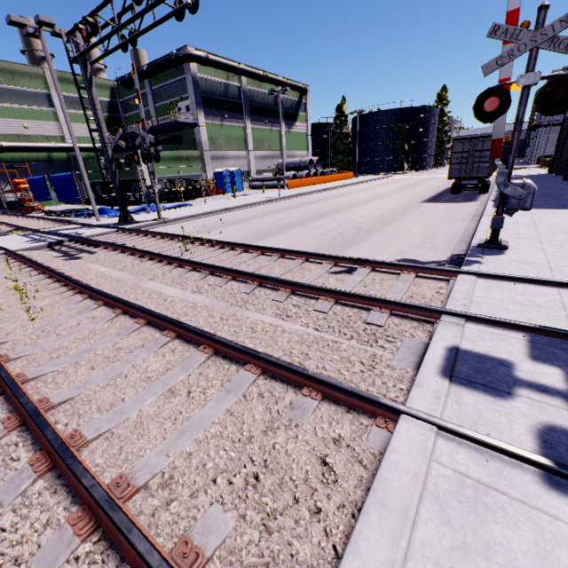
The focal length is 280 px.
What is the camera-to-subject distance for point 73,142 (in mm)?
16266

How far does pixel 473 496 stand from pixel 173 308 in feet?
17.9

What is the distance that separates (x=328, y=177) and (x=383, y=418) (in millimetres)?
41423

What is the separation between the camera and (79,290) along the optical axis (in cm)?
706

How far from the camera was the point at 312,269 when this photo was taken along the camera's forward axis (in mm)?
7602

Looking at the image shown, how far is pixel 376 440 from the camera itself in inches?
108

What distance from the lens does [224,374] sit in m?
3.85

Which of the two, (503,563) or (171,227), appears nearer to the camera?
(503,563)

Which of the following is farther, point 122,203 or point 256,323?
point 122,203

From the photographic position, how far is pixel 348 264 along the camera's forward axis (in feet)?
24.5

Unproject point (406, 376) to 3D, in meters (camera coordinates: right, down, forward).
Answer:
(1.56, 1.18, 3.60)

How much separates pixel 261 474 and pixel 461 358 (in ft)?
9.16

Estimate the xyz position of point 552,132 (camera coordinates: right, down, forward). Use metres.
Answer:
(49.19, -27.72, 52.03)

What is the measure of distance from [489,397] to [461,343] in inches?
39.2

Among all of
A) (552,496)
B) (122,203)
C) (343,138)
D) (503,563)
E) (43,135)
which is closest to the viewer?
(503,563)

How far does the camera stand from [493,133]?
23.2 ft

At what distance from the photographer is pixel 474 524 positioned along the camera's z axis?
199 cm

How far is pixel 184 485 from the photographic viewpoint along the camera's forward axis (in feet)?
8.22

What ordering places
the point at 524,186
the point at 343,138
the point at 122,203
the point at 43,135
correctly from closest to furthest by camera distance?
the point at 524,186 < the point at 122,203 < the point at 43,135 < the point at 343,138

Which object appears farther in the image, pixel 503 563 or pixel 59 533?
pixel 59 533

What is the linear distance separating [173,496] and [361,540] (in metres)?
1.55

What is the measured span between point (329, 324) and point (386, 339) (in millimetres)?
989

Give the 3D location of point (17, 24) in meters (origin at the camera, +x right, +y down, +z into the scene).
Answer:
(-12.96, -12.61, 13.80)
